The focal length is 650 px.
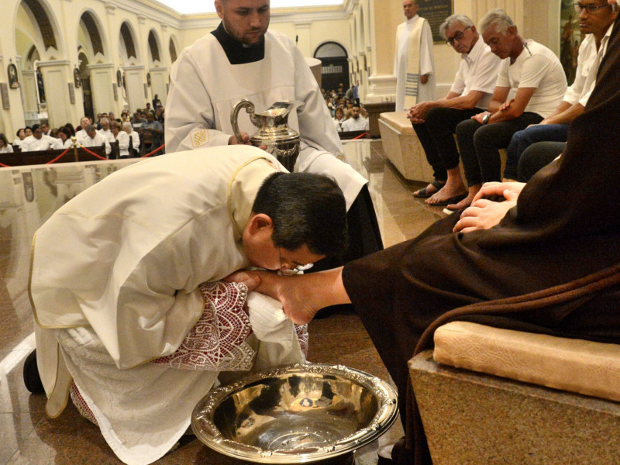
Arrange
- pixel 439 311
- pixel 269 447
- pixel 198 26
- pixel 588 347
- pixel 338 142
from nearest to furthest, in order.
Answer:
pixel 588 347 → pixel 439 311 → pixel 269 447 → pixel 338 142 → pixel 198 26

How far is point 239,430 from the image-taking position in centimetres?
211

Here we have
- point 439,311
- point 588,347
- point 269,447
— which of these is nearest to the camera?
point 588,347

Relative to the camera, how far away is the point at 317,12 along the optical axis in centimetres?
3641

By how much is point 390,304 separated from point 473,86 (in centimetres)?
426

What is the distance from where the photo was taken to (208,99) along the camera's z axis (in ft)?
12.8

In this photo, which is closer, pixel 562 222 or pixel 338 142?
pixel 562 222

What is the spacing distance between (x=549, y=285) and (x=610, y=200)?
24 centimetres

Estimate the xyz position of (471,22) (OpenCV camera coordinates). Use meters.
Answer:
(1.44, -1.86, 5.81)

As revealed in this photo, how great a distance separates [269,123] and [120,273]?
1.66m

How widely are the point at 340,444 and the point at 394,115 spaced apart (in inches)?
271

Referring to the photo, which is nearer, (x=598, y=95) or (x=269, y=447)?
(x=598, y=95)

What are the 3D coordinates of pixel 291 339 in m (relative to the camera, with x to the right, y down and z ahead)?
(-0.07, 0.38, 2.36)

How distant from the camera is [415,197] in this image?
5965mm

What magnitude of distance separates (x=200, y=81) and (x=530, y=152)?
194 cm

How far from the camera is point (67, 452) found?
225 cm

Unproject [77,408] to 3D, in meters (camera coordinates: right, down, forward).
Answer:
(-0.88, 0.67, 2.49)

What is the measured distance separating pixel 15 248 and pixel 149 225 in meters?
3.68

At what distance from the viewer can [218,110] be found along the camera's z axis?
3.89 meters

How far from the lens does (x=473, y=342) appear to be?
4.84 ft

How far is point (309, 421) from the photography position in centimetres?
217

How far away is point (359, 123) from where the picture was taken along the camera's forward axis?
50.1 feet

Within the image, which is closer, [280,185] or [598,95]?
[598,95]
